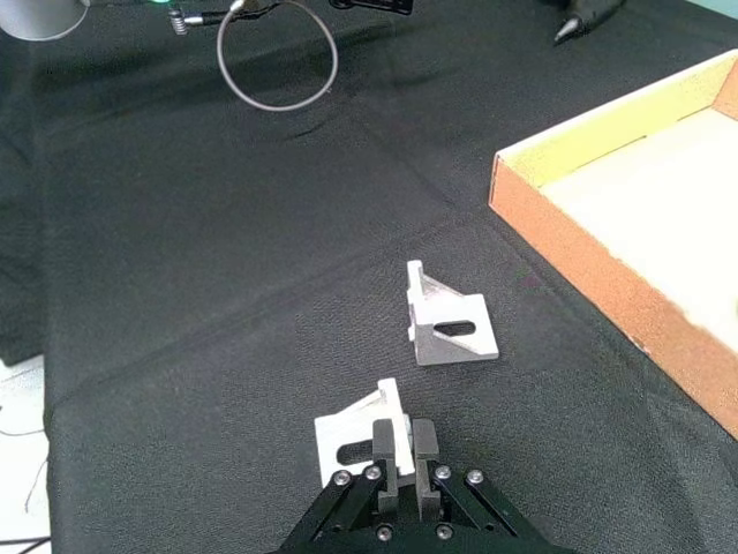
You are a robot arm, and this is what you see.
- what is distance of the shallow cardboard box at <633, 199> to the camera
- 27.9 centimetres
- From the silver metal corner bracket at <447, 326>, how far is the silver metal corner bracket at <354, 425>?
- 7.4 centimetres
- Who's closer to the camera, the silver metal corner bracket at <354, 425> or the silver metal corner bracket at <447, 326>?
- the silver metal corner bracket at <354, 425>
